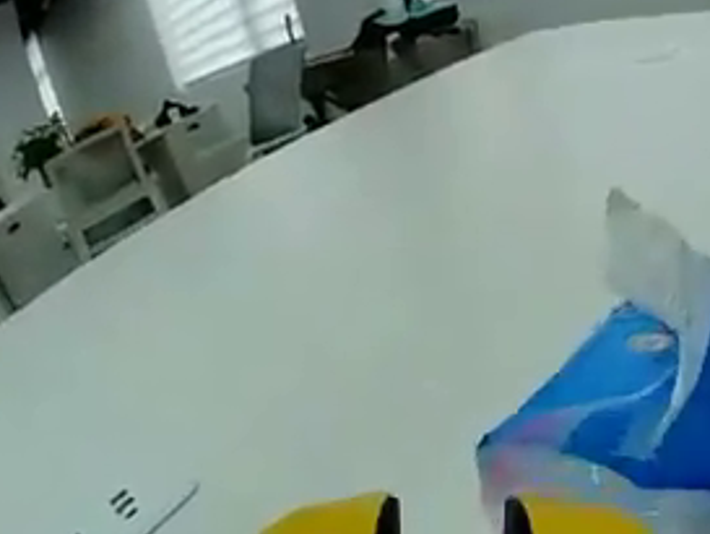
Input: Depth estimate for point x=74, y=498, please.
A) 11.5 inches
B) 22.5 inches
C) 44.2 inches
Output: A
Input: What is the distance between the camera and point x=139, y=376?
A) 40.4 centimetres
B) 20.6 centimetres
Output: A
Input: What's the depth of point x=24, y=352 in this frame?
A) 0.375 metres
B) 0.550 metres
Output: B
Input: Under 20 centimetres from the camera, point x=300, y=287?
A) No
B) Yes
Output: A
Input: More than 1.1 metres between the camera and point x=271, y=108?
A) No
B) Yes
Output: B
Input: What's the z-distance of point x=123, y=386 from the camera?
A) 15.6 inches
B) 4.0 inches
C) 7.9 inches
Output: A
